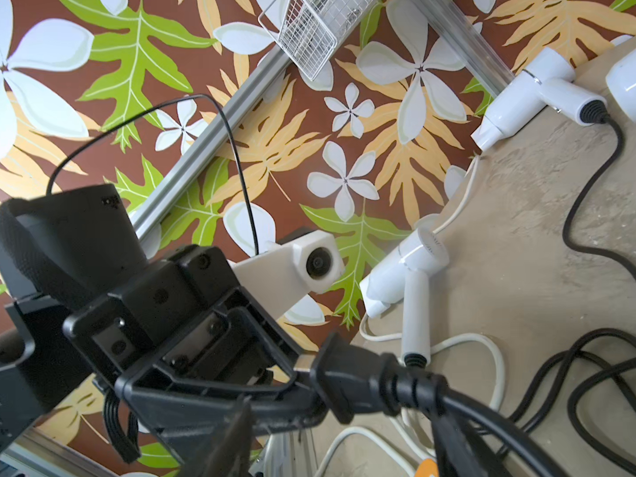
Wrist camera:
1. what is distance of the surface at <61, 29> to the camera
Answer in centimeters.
51.5 cm
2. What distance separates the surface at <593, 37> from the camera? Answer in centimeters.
46.8 cm
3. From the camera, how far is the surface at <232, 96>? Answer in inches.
20.6 in
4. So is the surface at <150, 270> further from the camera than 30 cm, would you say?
no
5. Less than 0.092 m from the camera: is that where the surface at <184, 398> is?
no
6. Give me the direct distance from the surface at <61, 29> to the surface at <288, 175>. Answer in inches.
16.2 in
